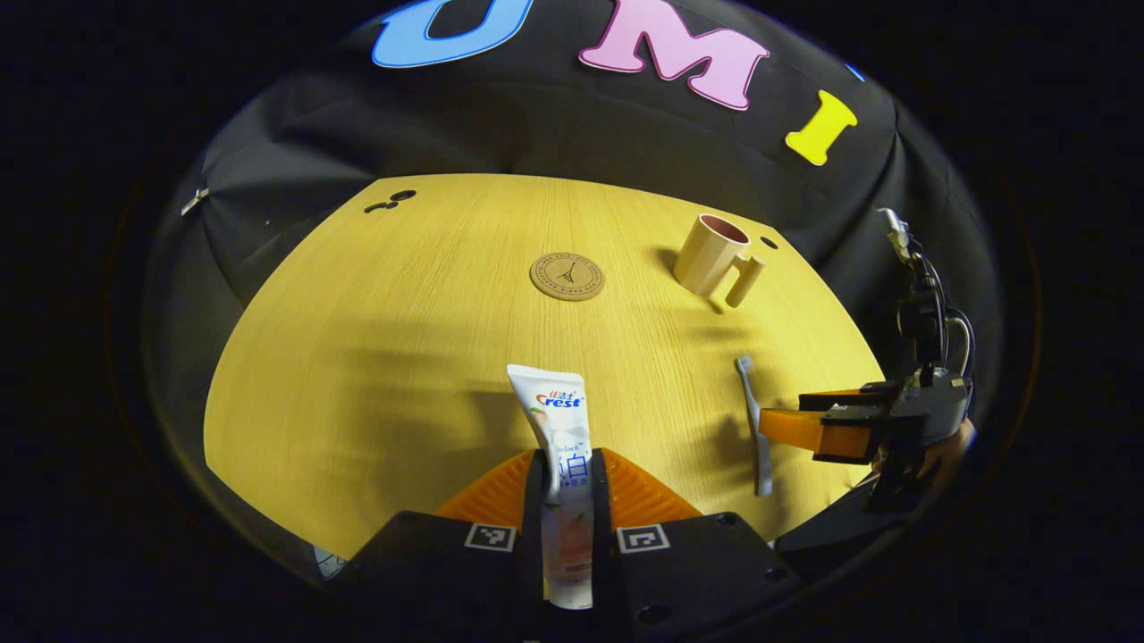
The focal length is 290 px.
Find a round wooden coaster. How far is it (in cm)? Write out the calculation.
Pixel: (566, 275)
Edge pixels: (531, 276), (603, 276)
Size in pixels = 603 − 531 = 72 px
Actual size ≈ 9.0 cm
Distance = focal length × actual size ÷ size in pixels = 290 × 9.0 ÷ 72 = 36.2 cm
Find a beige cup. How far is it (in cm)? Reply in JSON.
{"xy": [717, 242], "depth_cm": 30.4}
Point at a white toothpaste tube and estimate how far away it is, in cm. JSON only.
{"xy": [550, 391], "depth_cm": 14.3}
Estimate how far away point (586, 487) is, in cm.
10.9
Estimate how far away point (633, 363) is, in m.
0.28
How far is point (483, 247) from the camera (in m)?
0.35
